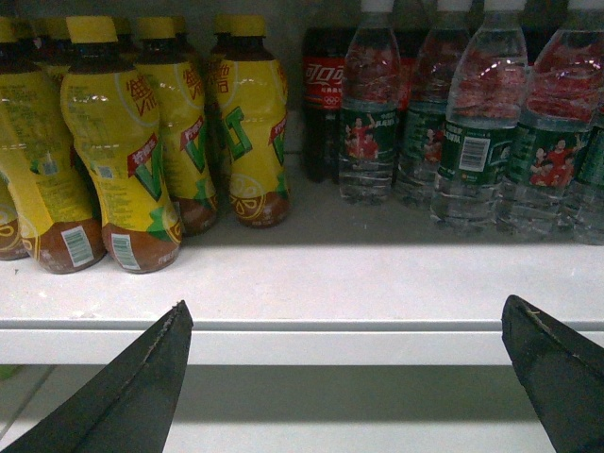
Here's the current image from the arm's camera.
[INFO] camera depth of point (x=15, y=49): 10.8in
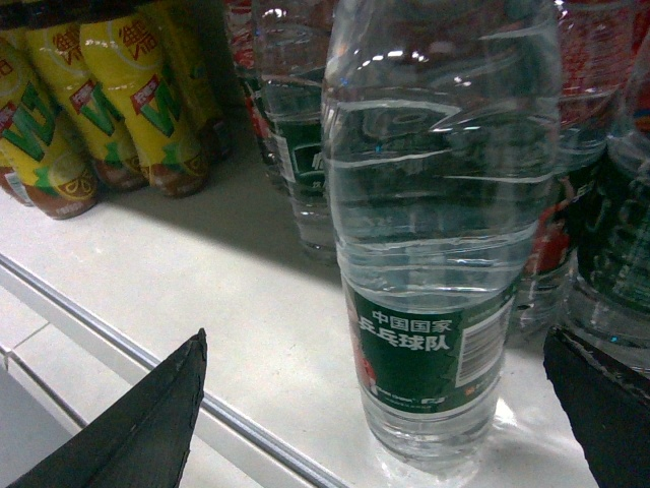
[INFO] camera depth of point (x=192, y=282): 12.7in
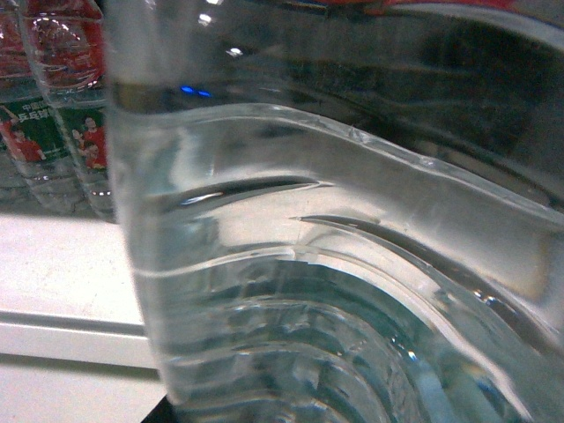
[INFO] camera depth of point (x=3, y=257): 12.0in
